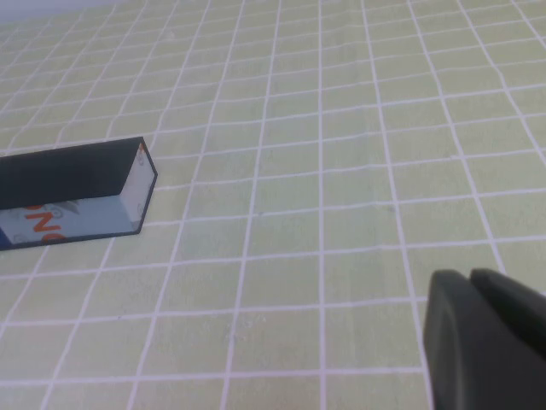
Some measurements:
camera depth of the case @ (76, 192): 34.4 centimetres
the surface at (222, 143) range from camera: 44.9 centimetres
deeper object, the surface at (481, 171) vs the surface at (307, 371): The surface at (481, 171)
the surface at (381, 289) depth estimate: 29.8 centimetres
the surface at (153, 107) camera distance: 52.5 centimetres
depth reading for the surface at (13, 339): 31.6 centimetres
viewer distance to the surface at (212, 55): 60.0 centimetres
